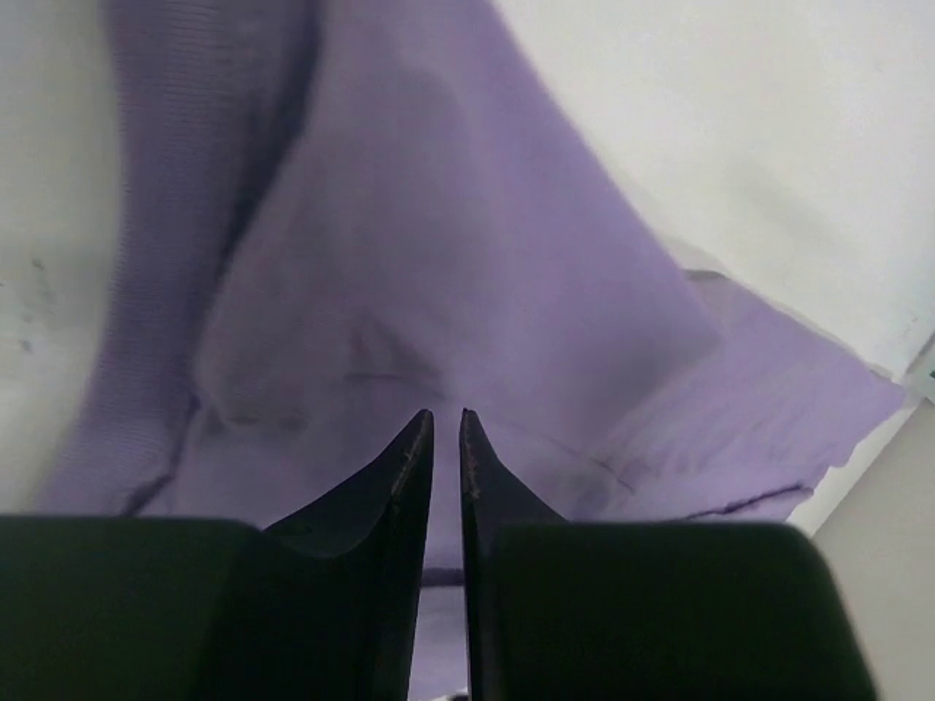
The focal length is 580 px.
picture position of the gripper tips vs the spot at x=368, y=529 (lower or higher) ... higher
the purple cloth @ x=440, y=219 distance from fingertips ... 5 centimetres
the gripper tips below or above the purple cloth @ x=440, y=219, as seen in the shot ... below
